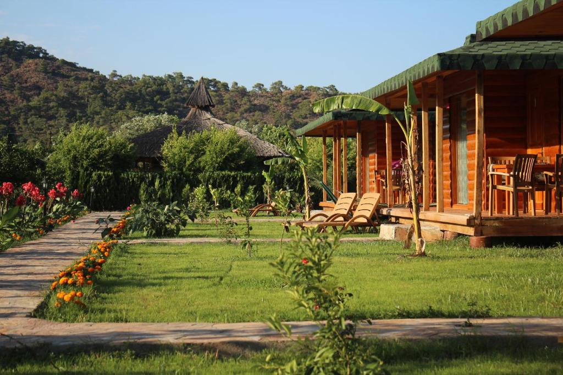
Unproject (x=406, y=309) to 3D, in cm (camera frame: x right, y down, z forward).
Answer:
(104, 102, 549)

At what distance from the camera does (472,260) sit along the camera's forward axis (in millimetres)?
8859

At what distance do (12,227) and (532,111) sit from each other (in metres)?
9.96

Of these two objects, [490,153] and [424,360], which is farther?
[490,153]

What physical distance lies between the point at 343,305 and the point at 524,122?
1058 cm

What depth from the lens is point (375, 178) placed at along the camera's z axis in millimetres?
19703

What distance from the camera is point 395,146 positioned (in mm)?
21422

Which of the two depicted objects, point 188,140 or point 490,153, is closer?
point 490,153

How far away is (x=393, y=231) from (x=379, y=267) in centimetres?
433

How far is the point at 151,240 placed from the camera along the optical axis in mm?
13258

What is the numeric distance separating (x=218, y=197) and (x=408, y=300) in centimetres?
1996

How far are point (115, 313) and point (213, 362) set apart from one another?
1559 mm

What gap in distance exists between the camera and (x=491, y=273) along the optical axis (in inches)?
297

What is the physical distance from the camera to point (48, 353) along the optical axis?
434cm

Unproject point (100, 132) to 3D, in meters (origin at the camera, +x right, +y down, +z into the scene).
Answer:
(-7.96, -2.42, 28.88)

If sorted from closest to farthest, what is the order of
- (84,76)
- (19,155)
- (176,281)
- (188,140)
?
1. (176,281)
2. (19,155)
3. (188,140)
4. (84,76)

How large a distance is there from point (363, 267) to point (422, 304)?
2644mm

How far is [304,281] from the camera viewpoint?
13.8ft

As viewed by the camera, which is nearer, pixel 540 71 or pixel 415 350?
pixel 415 350

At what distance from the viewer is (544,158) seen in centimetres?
1166

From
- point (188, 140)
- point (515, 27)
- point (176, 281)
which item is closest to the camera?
point (515, 27)

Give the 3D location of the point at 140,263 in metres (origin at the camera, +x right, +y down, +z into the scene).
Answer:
(-1.94, 1.05, 9.02)

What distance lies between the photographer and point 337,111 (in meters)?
18.5
